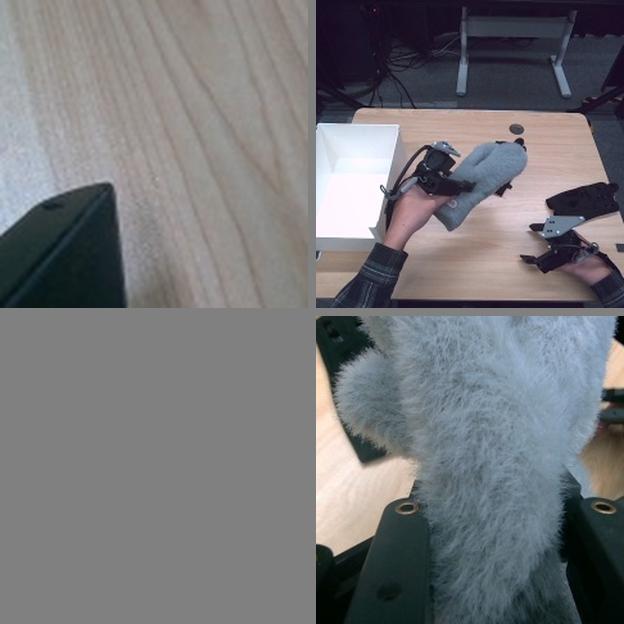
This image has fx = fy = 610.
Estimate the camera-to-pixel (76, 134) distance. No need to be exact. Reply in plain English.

I'd say 12 centimetres.

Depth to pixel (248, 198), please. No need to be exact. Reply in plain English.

Roughly 11 centimetres from the viewpoint.

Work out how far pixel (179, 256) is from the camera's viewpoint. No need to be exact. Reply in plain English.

That's 11 centimetres.

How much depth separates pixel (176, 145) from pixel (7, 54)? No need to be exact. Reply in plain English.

My estimate is 2 centimetres.

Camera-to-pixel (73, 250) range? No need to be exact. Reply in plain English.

That's 8 centimetres.

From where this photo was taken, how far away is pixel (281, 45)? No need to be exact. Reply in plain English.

The depth is 13 centimetres.

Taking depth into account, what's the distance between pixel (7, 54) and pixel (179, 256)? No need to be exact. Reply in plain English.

They're about 6 centimetres apart.

